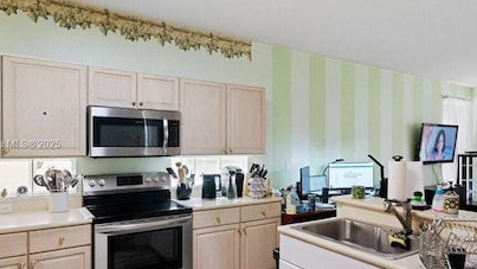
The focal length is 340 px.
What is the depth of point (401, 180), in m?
2.02
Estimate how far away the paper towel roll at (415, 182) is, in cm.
202.5
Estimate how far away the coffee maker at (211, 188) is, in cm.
341.4
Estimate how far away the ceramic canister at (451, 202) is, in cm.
193.3
